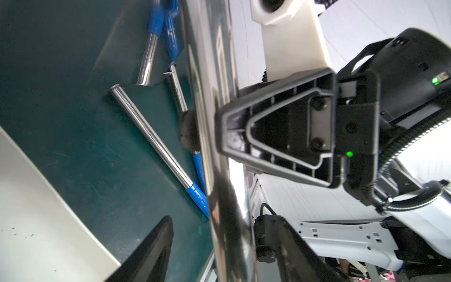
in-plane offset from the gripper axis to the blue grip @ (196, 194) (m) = 0.06 left / 0.18 down
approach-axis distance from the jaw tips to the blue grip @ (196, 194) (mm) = 199
